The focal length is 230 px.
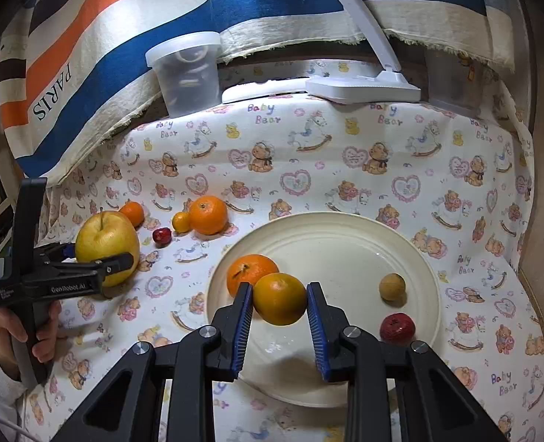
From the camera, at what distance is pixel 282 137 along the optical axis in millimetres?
237

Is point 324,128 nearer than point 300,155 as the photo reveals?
Yes

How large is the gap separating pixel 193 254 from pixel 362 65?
0.352 metres

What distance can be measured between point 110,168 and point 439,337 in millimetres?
510

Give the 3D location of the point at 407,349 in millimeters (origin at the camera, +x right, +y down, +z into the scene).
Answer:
(49, 46, 62)

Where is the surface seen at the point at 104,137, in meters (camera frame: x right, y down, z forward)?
(-0.253, -0.127, 0.255)

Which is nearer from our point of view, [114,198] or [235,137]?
[235,137]

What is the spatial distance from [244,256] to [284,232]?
69 mm

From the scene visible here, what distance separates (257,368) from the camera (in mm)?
132

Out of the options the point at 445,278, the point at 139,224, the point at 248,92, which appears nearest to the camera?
the point at 445,278

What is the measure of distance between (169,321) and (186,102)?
0.834 feet

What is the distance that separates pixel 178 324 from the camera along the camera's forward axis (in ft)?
0.588

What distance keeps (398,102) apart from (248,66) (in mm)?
235

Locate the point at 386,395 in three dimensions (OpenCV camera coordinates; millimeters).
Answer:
(31, 47, 42)

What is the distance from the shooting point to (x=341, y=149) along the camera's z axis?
23.1cm

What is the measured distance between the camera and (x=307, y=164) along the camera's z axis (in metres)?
0.249

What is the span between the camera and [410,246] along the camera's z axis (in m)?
0.187

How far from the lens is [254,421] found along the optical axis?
108mm

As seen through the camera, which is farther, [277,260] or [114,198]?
[114,198]

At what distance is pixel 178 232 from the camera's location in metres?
0.296

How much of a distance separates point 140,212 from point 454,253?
1.444ft

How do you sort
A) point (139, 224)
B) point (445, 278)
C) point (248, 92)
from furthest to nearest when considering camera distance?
1. point (139, 224)
2. point (248, 92)
3. point (445, 278)

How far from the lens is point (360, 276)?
194 mm
